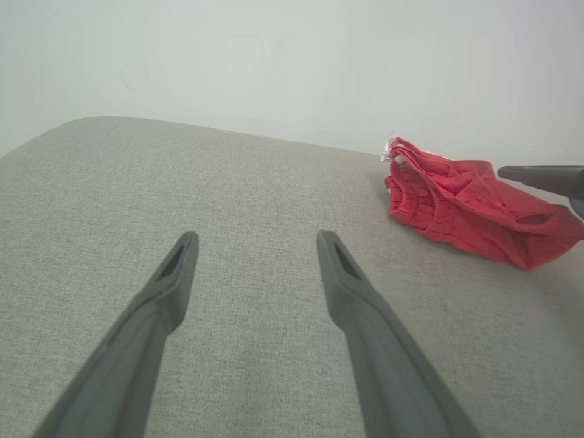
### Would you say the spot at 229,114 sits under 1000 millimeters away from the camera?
yes

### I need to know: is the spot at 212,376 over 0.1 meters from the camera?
yes

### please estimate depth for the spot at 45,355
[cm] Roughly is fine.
16

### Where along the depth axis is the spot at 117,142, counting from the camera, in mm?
375

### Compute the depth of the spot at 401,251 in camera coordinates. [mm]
294

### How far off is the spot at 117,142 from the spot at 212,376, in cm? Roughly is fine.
34

